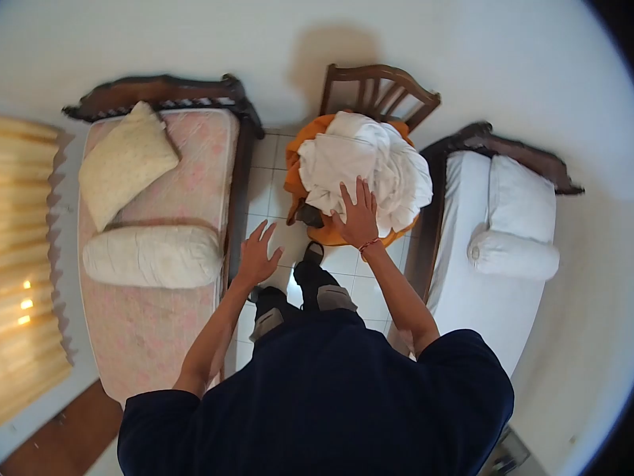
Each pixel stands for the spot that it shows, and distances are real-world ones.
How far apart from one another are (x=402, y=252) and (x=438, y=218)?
1.522 feet

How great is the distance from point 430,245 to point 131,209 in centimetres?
153.7

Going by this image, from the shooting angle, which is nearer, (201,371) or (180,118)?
(201,371)

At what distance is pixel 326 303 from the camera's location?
68.4 cm

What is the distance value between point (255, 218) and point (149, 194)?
0.704m

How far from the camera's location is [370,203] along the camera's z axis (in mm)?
592

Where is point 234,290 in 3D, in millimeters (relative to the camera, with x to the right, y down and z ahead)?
(-183, 119, 519)

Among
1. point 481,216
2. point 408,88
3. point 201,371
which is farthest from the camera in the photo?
point 481,216

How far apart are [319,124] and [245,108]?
0.349 metres

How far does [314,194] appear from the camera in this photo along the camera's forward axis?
0.946 m

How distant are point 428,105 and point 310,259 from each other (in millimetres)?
1160

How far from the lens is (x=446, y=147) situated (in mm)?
1064

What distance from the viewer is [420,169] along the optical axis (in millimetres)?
906

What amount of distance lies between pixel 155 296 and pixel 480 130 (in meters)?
1.675

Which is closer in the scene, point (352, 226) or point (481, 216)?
point (352, 226)

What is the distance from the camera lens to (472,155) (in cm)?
98.9

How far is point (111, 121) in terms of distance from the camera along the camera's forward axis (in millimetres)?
876

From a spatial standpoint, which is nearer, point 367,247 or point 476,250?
point 367,247

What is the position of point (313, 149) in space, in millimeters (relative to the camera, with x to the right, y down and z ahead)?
(-8, -325, 862)

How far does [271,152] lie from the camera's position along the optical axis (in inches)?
56.79

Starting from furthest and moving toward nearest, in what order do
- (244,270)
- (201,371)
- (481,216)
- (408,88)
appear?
(481,216)
(408,88)
(244,270)
(201,371)

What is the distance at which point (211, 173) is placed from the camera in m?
0.943

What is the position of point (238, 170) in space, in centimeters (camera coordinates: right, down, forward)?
(-35.8, -31.4, 106.1)
